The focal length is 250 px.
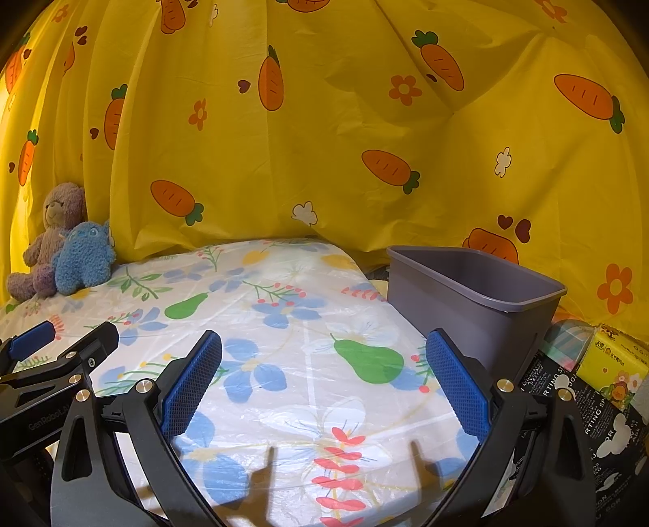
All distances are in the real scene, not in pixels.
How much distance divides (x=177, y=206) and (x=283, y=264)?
1.141 ft

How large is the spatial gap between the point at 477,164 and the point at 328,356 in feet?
1.80

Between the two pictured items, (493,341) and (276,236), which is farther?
(276,236)

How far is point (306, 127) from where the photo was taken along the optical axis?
520mm

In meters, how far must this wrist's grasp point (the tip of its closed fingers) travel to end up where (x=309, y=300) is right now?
0.24

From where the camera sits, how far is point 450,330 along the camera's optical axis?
0.24 meters

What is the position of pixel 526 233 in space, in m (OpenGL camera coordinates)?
(0.430, 0.067, -0.397)

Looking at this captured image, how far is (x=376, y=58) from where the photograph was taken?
0.44m

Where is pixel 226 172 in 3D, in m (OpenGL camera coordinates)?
(-0.215, 0.208, -0.508)

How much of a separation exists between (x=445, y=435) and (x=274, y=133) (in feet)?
1.79

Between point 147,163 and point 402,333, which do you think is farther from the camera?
point 147,163

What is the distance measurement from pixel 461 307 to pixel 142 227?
0.66 m

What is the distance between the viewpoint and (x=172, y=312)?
338 mm

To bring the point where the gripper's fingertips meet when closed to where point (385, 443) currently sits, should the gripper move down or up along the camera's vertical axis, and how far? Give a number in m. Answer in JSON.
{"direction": "down", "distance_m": 0.102}

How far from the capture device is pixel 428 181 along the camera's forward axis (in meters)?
0.61

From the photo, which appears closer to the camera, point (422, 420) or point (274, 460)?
point (274, 460)

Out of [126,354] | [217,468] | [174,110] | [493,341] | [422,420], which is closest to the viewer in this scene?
[217,468]

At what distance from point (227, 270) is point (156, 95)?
501 millimetres

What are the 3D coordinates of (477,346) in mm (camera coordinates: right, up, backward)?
(154, -80, -205)

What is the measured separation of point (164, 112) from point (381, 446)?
0.75m

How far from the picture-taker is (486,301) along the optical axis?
187mm

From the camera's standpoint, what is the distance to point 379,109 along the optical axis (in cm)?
53.1

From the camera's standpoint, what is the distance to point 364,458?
0.14 m

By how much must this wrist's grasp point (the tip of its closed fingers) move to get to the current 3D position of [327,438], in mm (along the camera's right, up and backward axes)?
(2, -100, -35)

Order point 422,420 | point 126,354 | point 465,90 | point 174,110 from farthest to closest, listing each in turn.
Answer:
point 174,110 → point 465,90 → point 126,354 → point 422,420

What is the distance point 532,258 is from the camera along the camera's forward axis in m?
0.39

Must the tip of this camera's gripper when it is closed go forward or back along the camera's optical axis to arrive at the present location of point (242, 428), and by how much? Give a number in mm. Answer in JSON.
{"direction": "forward", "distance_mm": 40}
